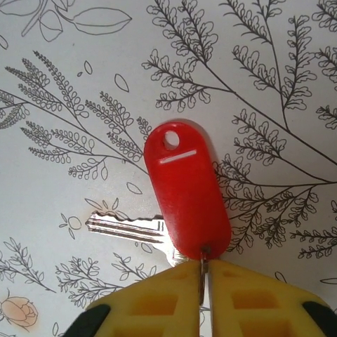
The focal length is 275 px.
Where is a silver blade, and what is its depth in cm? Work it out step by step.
Location: (123, 226)
Opposite edges: (95, 211), (170, 241)
Size in the image = sqrt((170 - 95)^2 + (241 - 211)^2) = 81 px
Physical size: about 3.1 cm
Distance = focal length * physical size / size in the image = 275 * 3.1 / 81 = 10.5 cm
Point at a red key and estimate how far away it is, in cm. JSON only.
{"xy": [185, 184], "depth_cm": 9.2}
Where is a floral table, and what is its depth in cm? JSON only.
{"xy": [326, 105], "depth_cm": 8.2}
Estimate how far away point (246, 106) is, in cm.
8.6
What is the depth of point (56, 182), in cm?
10.6
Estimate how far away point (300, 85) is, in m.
0.082
